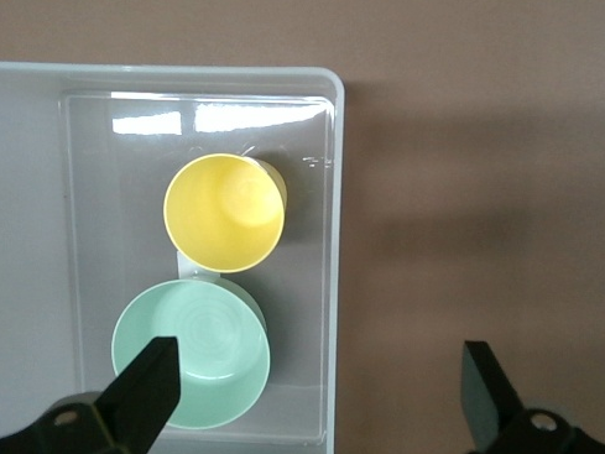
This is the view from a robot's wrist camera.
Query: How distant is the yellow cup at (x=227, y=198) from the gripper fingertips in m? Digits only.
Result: 0.234
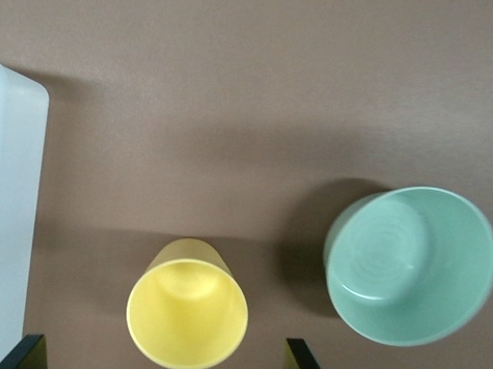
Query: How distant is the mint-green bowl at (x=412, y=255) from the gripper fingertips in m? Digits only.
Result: 0.255
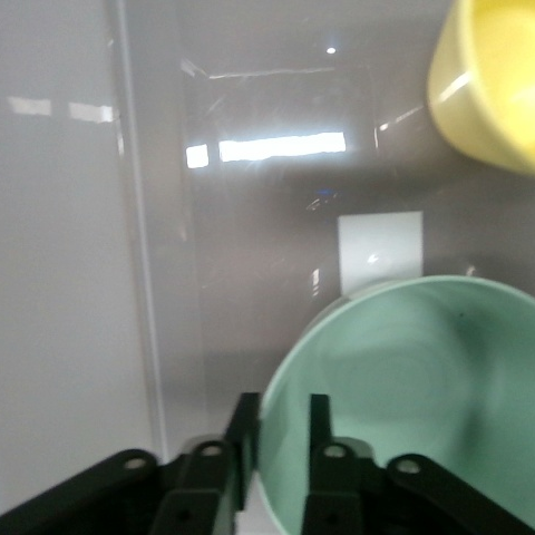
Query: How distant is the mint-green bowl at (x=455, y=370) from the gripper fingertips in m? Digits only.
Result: 0.080
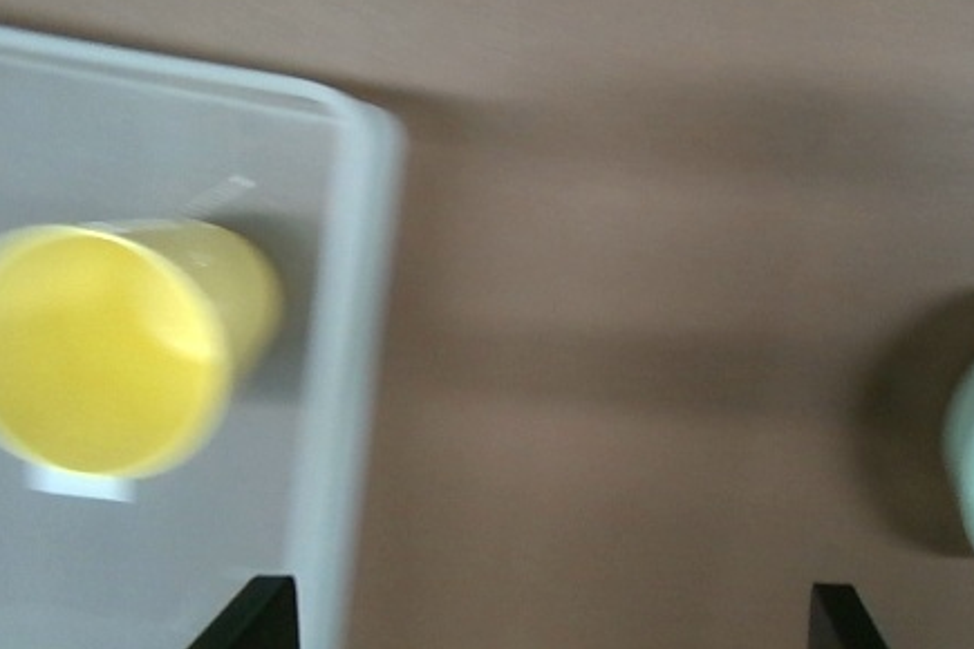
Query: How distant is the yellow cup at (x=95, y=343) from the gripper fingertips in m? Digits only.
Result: 0.221
